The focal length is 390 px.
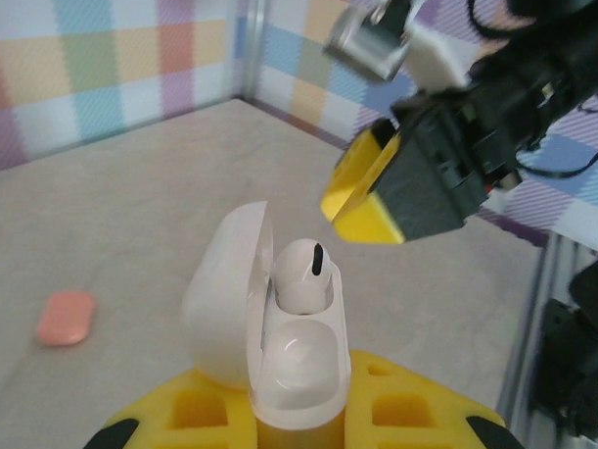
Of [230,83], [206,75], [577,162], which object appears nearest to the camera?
[577,162]

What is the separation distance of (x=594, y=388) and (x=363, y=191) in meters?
0.435

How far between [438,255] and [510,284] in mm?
111

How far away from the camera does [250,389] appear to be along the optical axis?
0.222 feet

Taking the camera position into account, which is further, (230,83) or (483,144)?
(230,83)

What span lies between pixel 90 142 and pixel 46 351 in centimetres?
42.6

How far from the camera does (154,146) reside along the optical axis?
26.78 inches

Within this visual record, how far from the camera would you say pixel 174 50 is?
2.417 ft

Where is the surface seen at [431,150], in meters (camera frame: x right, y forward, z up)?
(0.068, 0.198, 0.038)

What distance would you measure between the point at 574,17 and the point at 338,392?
251mm

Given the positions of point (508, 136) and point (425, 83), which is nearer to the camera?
point (508, 136)

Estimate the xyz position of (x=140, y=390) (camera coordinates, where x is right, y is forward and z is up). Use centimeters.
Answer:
(-14.7, 35.1, -15.4)

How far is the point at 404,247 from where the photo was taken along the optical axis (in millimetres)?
592

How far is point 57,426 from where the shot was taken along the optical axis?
0.315 m

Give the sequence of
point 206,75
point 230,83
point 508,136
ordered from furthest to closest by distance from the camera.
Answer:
point 230,83, point 206,75, point 508,136

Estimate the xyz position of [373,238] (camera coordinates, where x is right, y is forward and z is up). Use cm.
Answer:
(4.2, 21.6, -0.8)

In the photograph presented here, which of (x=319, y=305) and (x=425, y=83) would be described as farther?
(x=425, y=83)

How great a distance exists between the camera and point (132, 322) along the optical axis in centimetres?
40.4

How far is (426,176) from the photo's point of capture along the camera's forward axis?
0.659 feet

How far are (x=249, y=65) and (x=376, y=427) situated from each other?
95.3 cm

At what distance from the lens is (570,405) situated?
408 mm

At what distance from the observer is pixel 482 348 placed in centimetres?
46.7

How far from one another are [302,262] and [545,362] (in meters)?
0.491
